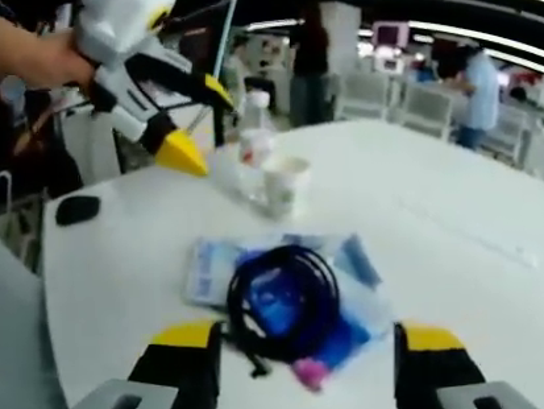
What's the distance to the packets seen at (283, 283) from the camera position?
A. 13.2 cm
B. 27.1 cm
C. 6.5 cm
B
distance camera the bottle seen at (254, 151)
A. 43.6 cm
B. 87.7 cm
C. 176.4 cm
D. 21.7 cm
A
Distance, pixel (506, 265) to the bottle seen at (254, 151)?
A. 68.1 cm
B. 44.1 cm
B
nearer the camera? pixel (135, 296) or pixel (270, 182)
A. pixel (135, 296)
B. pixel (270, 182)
A
